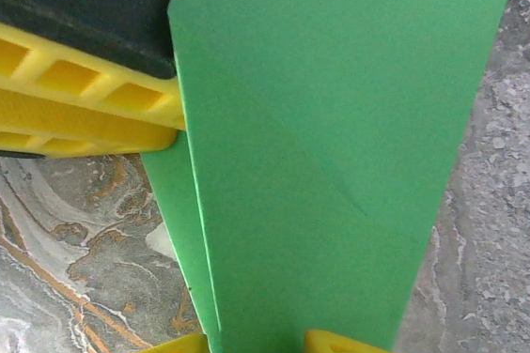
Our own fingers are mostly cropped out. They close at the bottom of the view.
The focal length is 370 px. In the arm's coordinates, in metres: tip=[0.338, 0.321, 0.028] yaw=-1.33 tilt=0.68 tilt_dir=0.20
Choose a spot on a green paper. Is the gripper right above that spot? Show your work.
Green paper: pixel (328, 96)
Spot straight below the gripper: (257, 350)
Offset right in the picture ≈ 0.017 m
Offset up in the picture ≈ 0.056 m
Picture right, in the arm's axes = (cos(yaw), sin(yaw)) = (cos(-1.33), sin(-1.33)) = (0.238, -0.971)
Picture up, in the arm's axes = (-sin(yaw), cos(yaw)) = (0.971, 0.238)
Move = offset right × picture right + offset up × picture up = 0.017 × (0.238, -0.971) + 0.056 × (0.971, 0.238) = (0.058, -0.003) m
Target = tip + move = (0.338, 0.321) + (0.058, -0.003) = (0.396, 0.318) m
Length of the move = √(0.058² + (-0.003)²) = 0.058 m
Lined up (within 0.02 m)? 0.058 ≥ 0.02, so no
